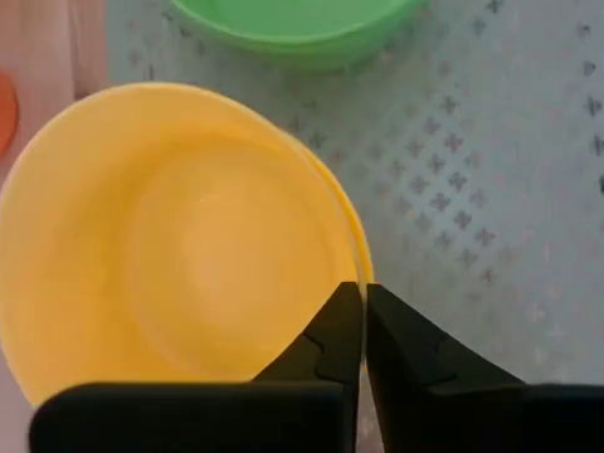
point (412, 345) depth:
7.0 cm
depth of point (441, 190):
29.9 cm
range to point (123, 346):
14.9 cm
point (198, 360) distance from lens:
15.1 cm
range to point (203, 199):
15.1 cm
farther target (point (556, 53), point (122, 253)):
point (556, 53)
